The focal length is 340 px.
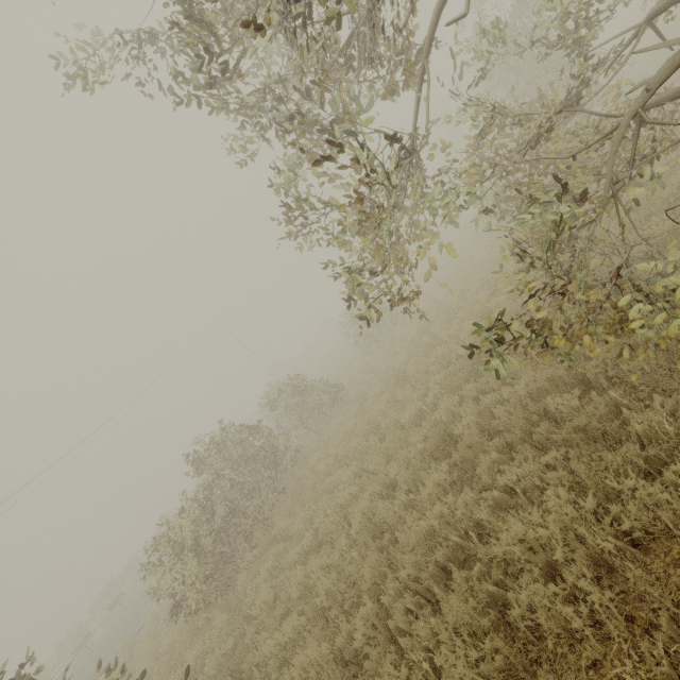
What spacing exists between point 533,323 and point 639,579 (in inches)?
90.0

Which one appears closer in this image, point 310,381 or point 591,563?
point 591,563

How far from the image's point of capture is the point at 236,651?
660 centimetres

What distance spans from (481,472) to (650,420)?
2.10m

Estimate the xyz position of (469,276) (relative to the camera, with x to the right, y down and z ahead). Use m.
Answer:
(5.34, -2.62, 14.07)

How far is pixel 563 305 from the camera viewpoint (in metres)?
3.09

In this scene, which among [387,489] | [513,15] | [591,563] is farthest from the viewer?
[513,15]

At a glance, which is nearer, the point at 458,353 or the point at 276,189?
the point at 276,189

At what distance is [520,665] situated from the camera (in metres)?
3.04

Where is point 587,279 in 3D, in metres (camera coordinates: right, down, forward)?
(2.20, -0.54, 3.03)

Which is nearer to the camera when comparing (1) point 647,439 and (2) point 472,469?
(1) point 647,439

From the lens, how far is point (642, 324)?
2.68m

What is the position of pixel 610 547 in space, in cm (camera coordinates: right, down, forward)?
(233, 179, 292)

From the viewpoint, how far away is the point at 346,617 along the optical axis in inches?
211

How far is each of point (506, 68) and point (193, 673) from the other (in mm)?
22068

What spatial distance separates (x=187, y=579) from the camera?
9055 mm

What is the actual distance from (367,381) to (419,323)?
10.4ft

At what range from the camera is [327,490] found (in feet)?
31.4

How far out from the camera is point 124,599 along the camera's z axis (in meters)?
21.4

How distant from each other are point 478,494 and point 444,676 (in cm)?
207

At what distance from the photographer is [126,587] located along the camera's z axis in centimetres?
2008

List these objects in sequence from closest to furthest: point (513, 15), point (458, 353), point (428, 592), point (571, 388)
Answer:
1. point (428, 592)
2. point (571, 388)
3. point (458, 353)
4. point (513, 15)
